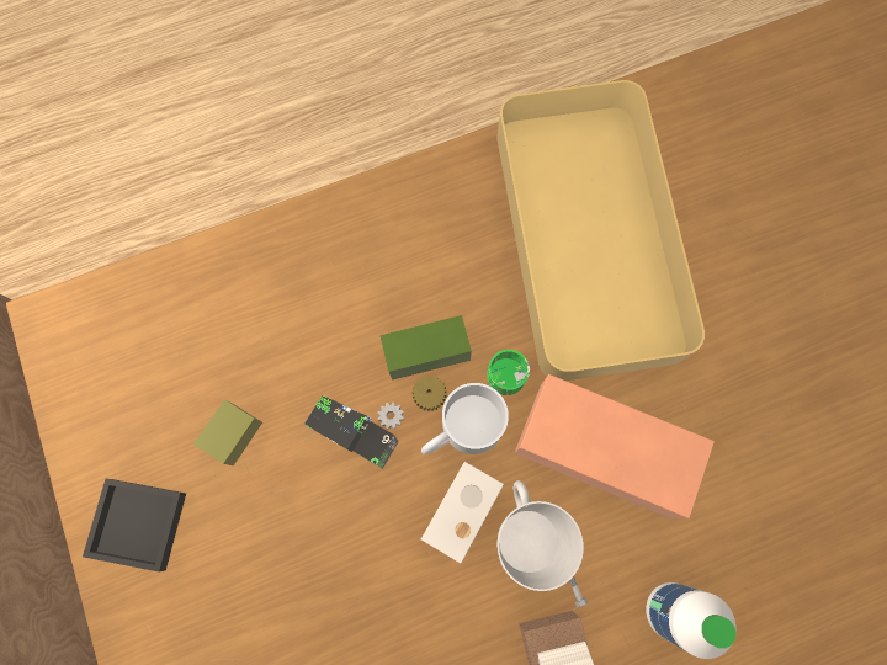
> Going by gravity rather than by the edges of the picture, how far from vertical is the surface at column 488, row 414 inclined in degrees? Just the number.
90
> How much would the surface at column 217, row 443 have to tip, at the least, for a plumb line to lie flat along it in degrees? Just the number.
90
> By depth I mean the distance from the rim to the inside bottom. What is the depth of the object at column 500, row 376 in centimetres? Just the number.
4.0
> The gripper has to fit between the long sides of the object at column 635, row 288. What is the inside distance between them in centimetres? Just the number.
19.4
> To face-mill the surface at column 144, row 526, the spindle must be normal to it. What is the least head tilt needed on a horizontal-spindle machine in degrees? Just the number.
90
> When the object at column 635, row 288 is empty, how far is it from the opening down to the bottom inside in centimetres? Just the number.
6.3
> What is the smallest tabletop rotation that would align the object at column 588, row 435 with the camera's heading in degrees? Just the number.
65
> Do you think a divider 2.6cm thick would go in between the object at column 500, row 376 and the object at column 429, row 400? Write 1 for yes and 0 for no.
1
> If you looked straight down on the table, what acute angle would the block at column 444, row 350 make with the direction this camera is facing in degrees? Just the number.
78
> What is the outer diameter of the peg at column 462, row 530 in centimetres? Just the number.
1.8
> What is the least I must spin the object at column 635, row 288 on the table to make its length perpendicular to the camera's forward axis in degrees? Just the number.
82
